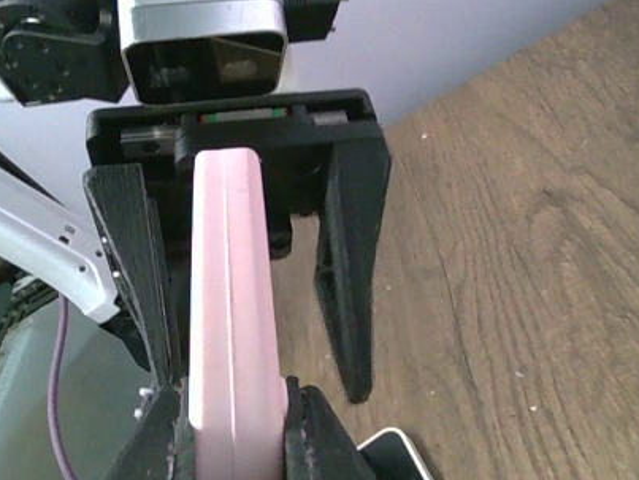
From the look of it, pixel 503,284 is 48.9 centimeters from the camera.
Pixel 10,27 appears at a camera distance of 25.7 centimeters.
The camera sees pixel 251,319 at a depth of 9.1 centimeters.
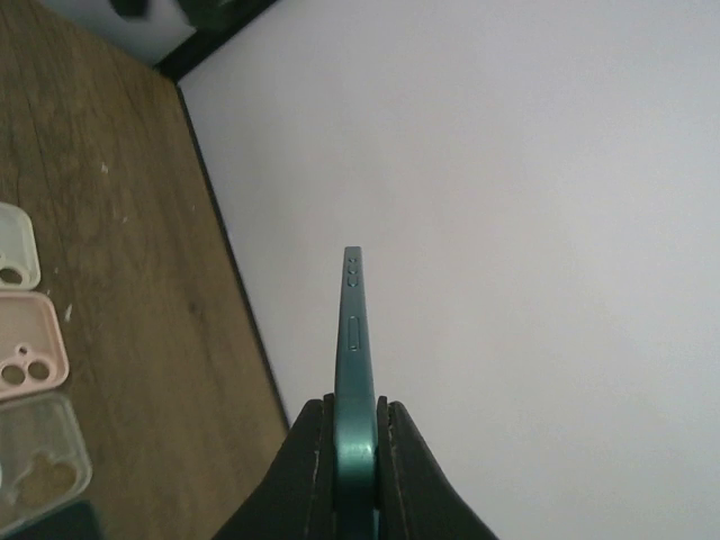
From the look of it, pixel 398,232 is 54.9 centimeters from the camera.
Pixel 32,293 appears at a camera distance of 34.6 centimeters.
The camera sees pixel 559,408 at a depth of 46.0 centimeters.
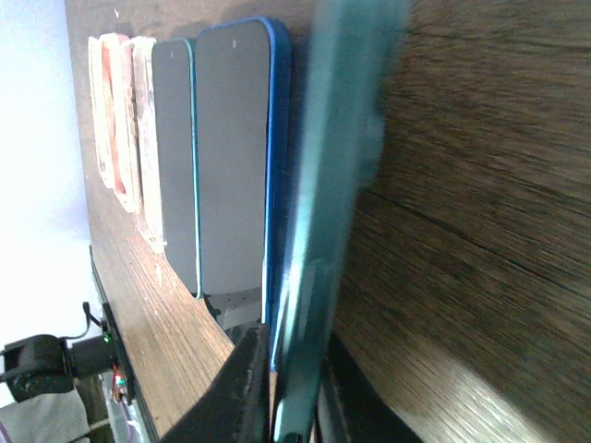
From the look of it, pixel 443,401 is 9.3 centimeters from the camera.
Pixel 575,389 appears at a camera distance of 6.8 centimeters.
The camera sees pixel 551,101 at a depth of 6.5 centimeters.
